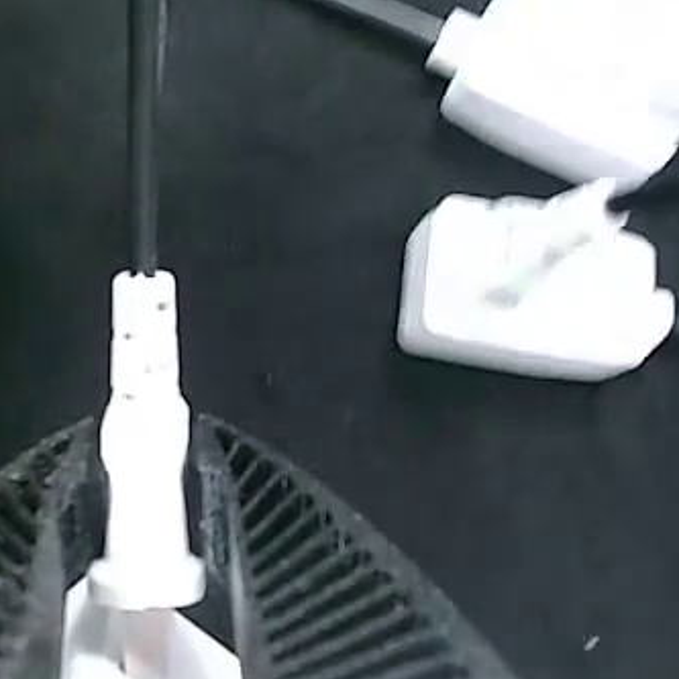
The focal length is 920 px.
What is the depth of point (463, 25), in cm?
21.3
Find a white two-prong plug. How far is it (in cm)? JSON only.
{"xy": [535, 288], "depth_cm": 18.0}
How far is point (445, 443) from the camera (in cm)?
19.9
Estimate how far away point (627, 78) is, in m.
0.20
